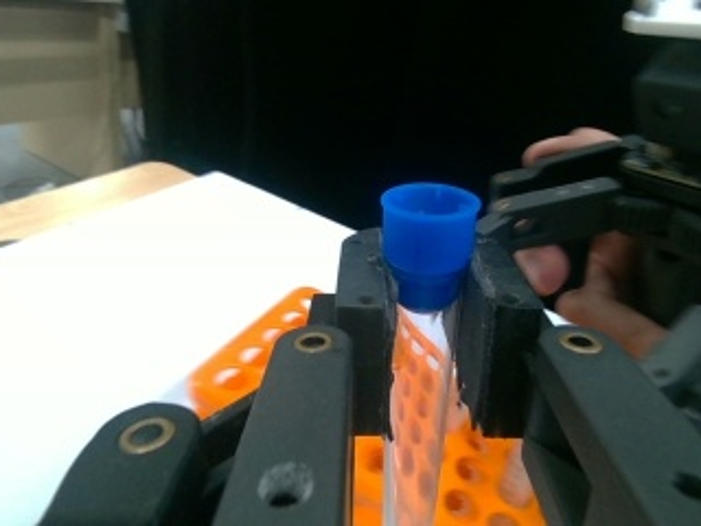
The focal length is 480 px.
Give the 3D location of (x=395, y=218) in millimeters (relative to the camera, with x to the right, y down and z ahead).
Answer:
(8, -8, 89)

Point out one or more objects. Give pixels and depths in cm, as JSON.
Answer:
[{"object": "blue cap", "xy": [430, 253], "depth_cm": 8.8}]

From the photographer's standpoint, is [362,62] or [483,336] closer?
[483,336]

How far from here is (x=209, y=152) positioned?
58.21 inches

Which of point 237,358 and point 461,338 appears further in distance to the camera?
point 237,358

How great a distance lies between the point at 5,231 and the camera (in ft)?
1.485

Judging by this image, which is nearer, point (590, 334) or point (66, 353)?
point (590, 334)

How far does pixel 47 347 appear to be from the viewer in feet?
1.055

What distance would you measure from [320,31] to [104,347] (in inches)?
40.60

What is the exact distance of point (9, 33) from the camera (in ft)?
4.503

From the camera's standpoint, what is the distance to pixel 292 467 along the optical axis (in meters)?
0.051

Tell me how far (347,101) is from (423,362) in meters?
1.168

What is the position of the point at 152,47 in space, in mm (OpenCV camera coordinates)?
(-538, -588, 1307)

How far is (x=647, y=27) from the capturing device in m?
0.164

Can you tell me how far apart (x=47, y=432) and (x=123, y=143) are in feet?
5.699

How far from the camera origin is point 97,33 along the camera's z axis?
1557 mm

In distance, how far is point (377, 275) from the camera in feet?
0.293

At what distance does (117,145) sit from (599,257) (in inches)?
73.93
